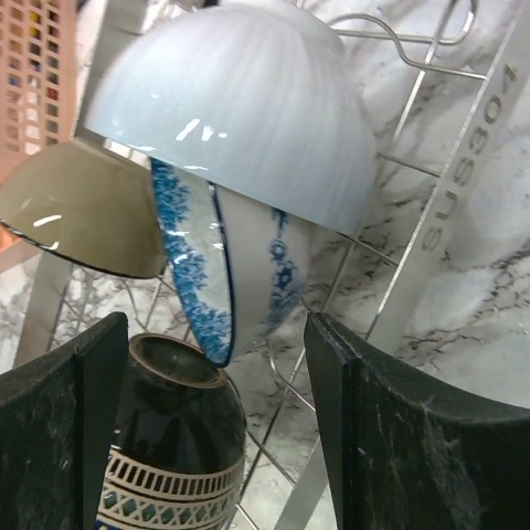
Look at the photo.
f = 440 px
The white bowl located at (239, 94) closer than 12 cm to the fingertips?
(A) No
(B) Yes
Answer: B
